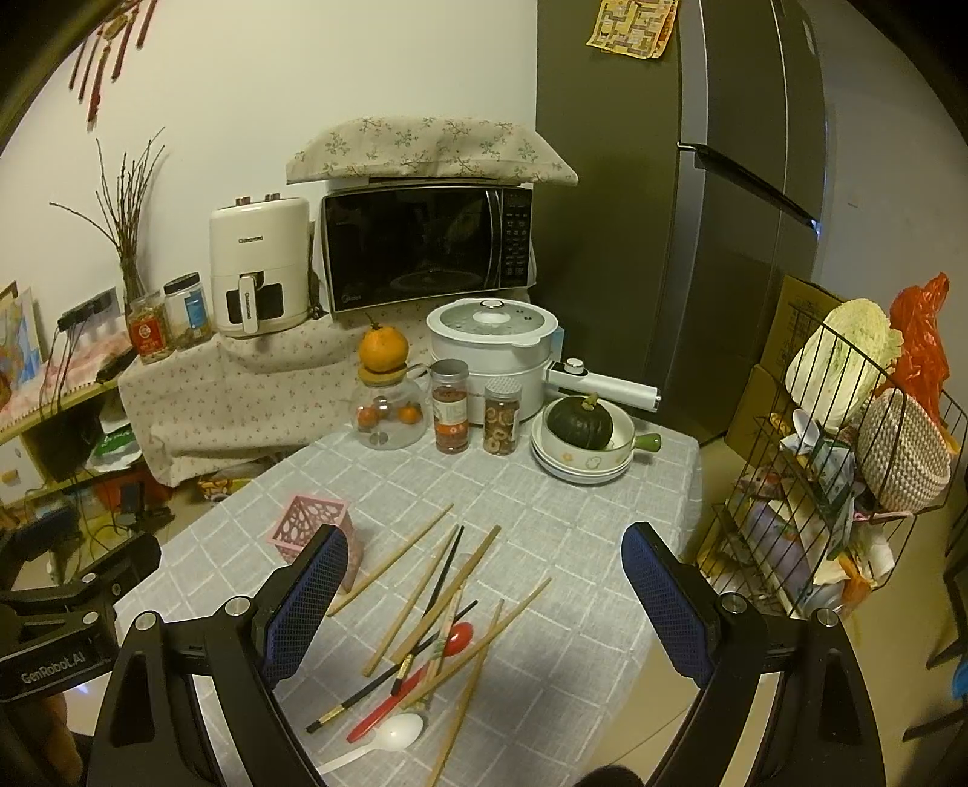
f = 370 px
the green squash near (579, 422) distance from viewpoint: 52.2 centimeters
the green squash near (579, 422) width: 9.8 centimeters
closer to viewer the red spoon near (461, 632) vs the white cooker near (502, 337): the red spoon
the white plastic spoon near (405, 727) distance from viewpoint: 25.7 centimeters
